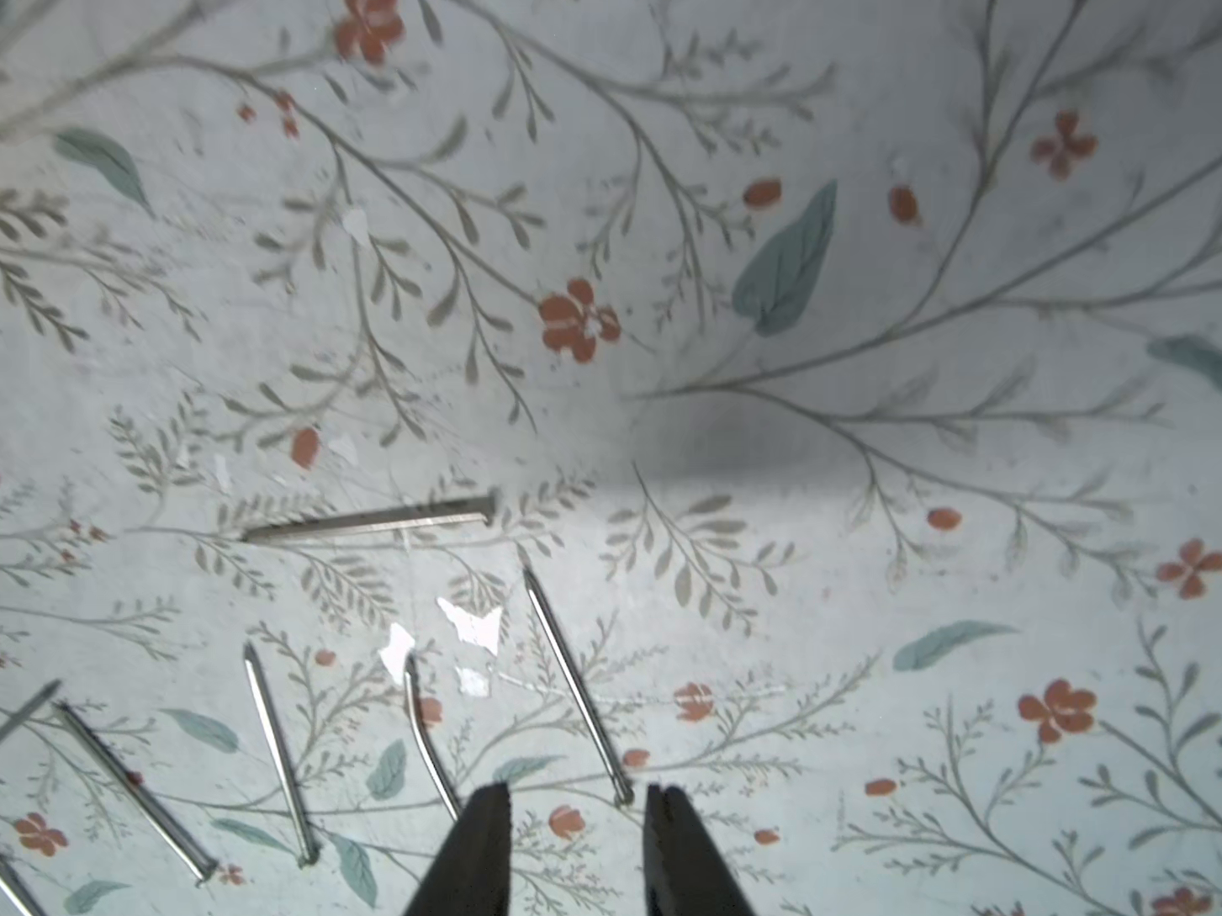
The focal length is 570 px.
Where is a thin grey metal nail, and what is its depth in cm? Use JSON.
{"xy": [532, 585], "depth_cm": 15.9}
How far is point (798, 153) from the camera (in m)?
0.127
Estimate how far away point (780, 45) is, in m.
0.122
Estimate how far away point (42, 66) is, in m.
0.135
